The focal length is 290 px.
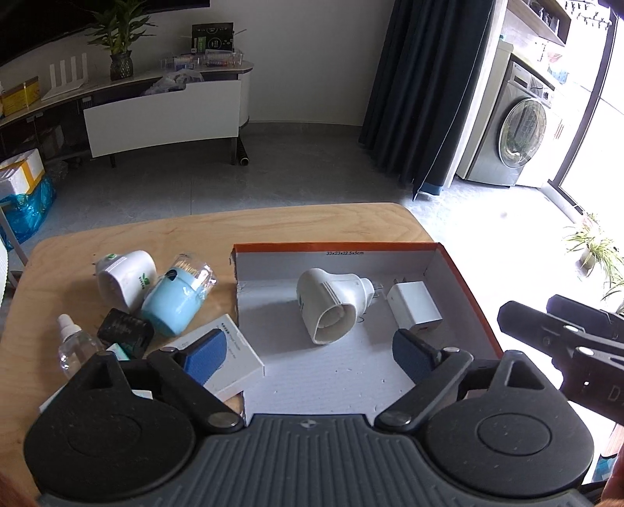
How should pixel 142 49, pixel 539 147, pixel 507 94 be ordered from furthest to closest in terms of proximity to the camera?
1. pixel 539 147
2. pixel 507 94
3. pixel 142 49

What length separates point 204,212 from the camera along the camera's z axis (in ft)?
3.22

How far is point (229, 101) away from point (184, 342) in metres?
0.97

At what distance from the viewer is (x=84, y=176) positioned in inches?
41.19

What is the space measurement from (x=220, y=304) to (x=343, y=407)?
0.15m

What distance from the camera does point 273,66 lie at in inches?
47.59

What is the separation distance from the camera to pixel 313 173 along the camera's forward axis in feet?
4.16

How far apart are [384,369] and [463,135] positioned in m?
1.24

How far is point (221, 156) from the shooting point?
1264 mm

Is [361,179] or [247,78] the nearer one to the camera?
[247,78]

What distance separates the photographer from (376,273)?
321 millimetres

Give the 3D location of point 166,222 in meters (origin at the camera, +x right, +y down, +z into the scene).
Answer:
(-0.190, -0.057, 0.346)

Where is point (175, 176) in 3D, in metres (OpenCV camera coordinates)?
(-0.588, -0.387, 1.117)

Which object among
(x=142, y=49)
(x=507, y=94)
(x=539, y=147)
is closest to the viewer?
(x=142, y=49)

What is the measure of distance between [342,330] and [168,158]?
1328mm

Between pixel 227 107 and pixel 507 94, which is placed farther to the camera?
pixel 507 94

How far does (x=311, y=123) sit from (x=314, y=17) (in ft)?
2.07

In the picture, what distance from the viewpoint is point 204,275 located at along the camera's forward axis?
0.818 feet

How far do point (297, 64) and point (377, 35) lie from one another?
475 millimetres

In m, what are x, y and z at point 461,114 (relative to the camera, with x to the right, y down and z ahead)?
(0.618, -0.626, 0.972)

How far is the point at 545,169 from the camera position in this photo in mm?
1676

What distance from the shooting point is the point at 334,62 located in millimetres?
1266
